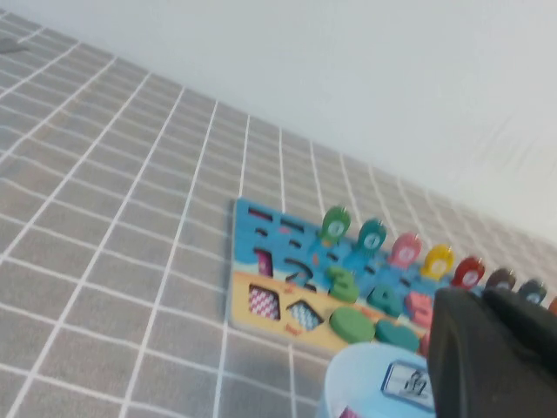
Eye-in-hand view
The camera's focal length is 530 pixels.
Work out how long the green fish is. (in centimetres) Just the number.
4.1
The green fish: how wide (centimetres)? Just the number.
2.4
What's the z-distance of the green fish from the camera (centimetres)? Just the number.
50.0
